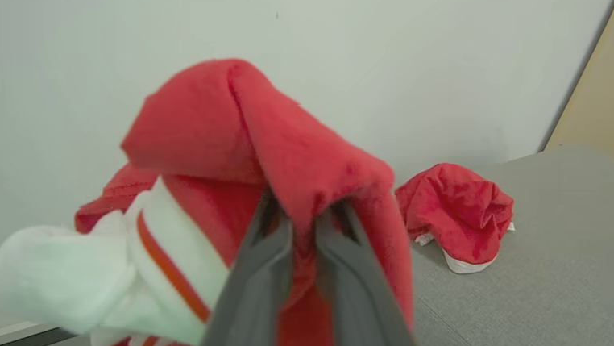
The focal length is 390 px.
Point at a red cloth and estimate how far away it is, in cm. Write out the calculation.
Location: (456, 206)
Opposite edges: (437, 241), (471, 171)
Size in pixels = √((471 - 437)² + (241 - 171)²) = 78 px
True size ≈ 11.2 cm
Depth = focal length × true size / size in pixels = 390 × 11.2 / 78 = 56.0 cm
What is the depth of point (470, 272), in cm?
53.3
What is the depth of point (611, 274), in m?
0.553
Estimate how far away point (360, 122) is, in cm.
89.7
